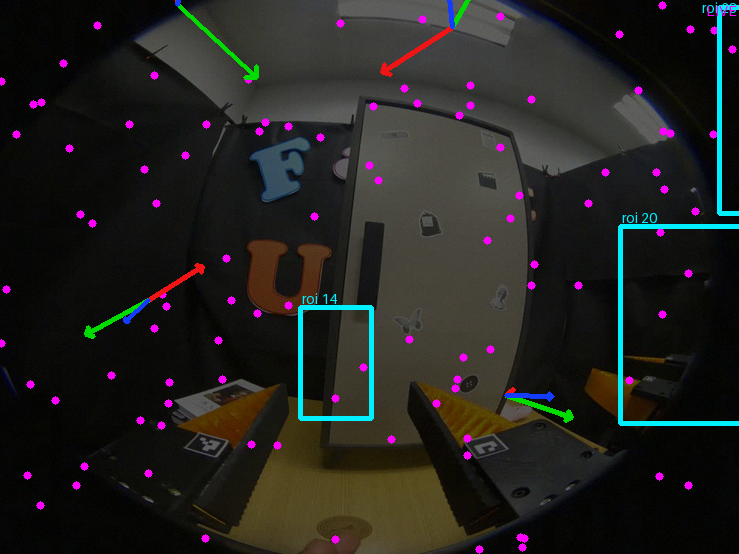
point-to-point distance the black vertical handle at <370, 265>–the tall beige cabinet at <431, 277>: 10.3 centimeters
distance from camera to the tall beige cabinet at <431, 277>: 39.1 centimeters
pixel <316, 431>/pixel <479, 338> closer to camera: pixel <479, 338>
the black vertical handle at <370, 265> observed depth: 37.3 centimeters
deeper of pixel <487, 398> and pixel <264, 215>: pixel <264, 215>
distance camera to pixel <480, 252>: 40.4 centimeters
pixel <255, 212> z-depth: 84.5 centimeters
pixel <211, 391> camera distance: 47.3 centimeters
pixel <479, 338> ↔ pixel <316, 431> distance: 51.9 centimeters
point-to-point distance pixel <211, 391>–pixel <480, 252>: 71.7 centimeters
